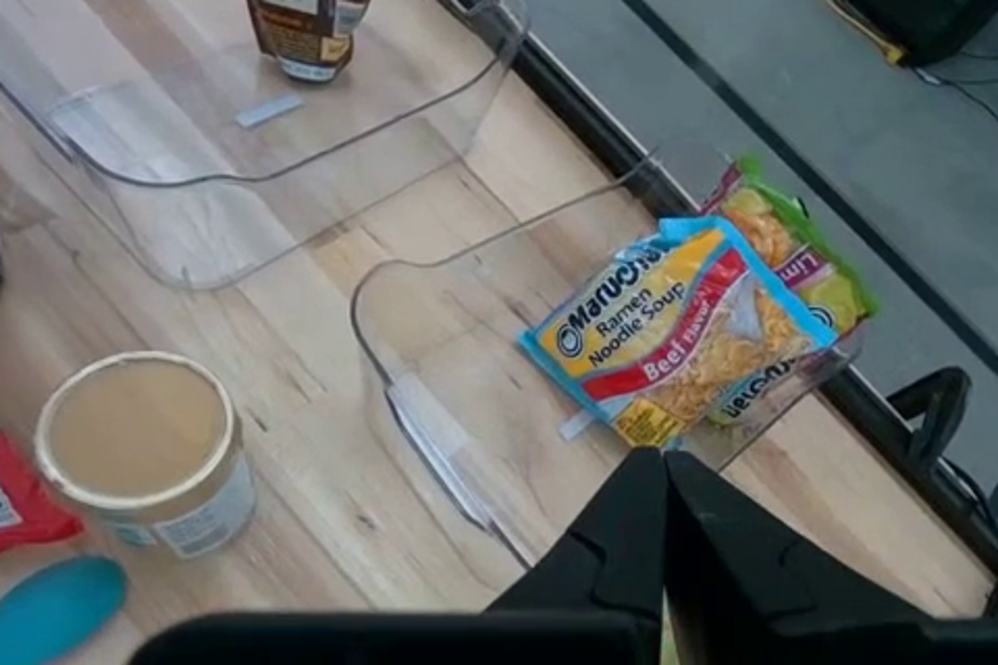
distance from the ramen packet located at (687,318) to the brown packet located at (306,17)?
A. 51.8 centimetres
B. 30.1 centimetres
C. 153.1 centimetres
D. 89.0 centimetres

B.

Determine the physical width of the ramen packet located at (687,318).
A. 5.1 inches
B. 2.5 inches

A.

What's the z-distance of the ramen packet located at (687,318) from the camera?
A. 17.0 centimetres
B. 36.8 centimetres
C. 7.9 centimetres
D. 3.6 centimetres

B.

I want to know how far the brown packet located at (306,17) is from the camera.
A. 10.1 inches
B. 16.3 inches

B.

